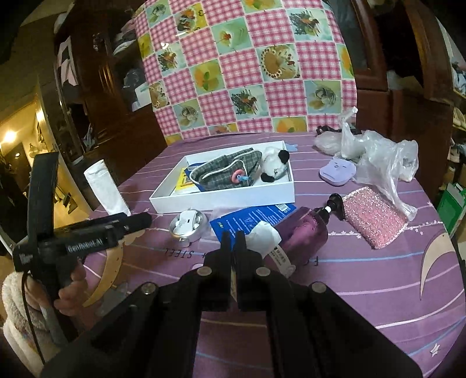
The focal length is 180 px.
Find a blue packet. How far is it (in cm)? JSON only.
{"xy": [243, 219], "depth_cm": 26.2}
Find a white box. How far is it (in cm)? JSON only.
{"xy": [279, 192], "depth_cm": 26.7}
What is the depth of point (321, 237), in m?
0.167
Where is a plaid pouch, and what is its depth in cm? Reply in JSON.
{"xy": [219, 174], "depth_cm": 27.2}
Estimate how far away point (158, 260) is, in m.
0.243
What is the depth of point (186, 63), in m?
0.509
